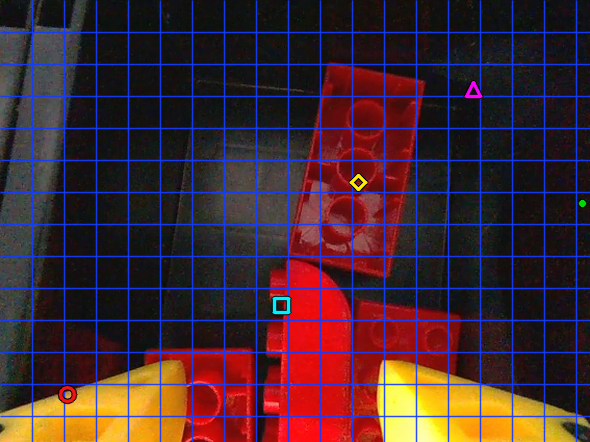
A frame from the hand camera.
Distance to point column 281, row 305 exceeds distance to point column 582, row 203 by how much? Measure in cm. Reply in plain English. Point column 281, row 305 is farther by 6.1 centimeters.
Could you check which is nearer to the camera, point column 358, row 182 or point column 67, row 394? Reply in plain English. Point column 67, row 394 is nearer.
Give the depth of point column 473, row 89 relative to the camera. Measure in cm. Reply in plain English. The camera is 13.6 centimeters from point column 473, row 89.
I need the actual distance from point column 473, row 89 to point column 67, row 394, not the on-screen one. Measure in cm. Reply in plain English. Close to 14.0 centimeters.
